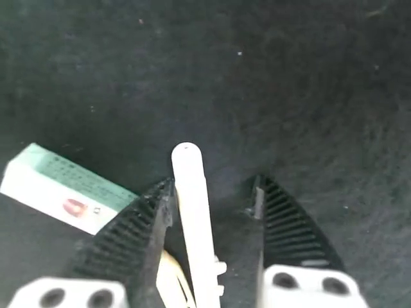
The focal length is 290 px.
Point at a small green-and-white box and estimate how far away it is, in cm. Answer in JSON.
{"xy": [61, 183], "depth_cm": 11.3}
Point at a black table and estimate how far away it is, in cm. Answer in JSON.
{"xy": [289, 77], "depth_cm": 10.4}
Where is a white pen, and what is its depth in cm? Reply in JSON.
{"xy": [191, 212], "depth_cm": 12.6}
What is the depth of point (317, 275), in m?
0.080
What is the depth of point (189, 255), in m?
0.140
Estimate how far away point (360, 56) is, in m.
0.099
